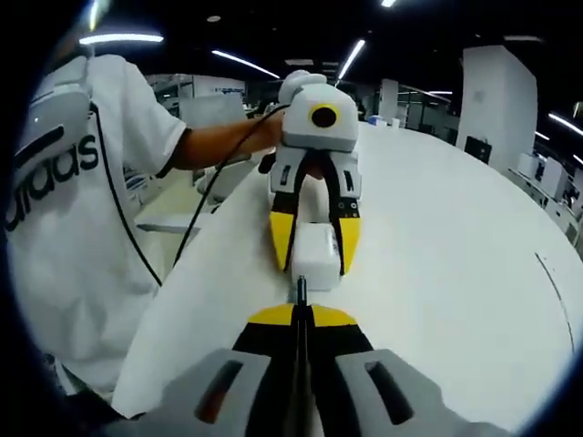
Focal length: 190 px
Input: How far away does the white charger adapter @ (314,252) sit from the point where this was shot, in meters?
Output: 0.147 m
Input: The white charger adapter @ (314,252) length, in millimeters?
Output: 58 mm
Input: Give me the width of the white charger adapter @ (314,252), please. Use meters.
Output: 0.036 m
